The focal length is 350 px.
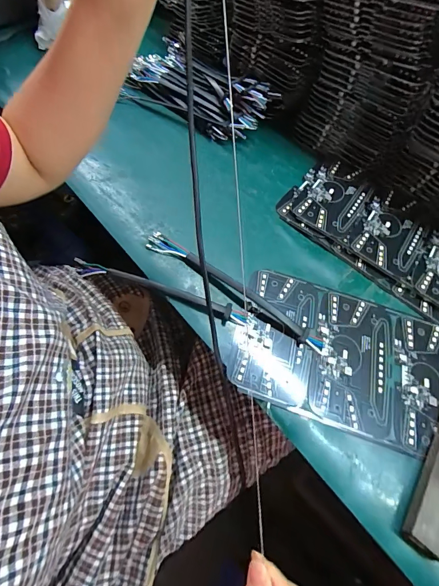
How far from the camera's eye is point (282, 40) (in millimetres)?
422

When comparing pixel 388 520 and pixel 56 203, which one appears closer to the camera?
pixel 388 520

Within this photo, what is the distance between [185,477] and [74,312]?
0.21 meters

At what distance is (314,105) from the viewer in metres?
0.46

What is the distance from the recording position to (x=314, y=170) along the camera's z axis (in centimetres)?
48.0

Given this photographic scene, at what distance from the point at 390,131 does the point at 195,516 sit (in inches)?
20.08

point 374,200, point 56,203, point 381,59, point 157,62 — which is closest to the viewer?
point 381,59

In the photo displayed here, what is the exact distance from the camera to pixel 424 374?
0.39 metres

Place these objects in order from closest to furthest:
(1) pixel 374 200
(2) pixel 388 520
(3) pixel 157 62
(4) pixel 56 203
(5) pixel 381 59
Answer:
(2) pixel 388 520
(5) pixel 381 59
(1) pixel 374 200
(3) pixel 157 62
(4) pixel 56 203

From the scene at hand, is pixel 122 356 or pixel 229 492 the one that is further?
pixel 229 492

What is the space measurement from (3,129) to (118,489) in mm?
357

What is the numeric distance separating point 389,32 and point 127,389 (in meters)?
0.49

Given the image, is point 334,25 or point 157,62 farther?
point 157,62

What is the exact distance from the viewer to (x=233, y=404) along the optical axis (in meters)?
0.44

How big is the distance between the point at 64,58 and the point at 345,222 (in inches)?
14.15

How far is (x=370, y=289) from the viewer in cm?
42.0

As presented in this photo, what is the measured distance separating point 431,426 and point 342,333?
0.347 ft

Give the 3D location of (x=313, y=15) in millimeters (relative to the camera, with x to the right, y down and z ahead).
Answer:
(117, -346, 381)

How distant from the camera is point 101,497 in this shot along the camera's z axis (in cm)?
36.6

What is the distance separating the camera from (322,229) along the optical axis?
437mm

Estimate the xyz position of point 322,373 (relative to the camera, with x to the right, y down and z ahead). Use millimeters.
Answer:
(98, 70, 373)

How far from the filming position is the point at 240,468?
451 millimetres

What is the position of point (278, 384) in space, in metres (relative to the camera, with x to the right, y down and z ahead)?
(0.054, 0.079, 0.366)
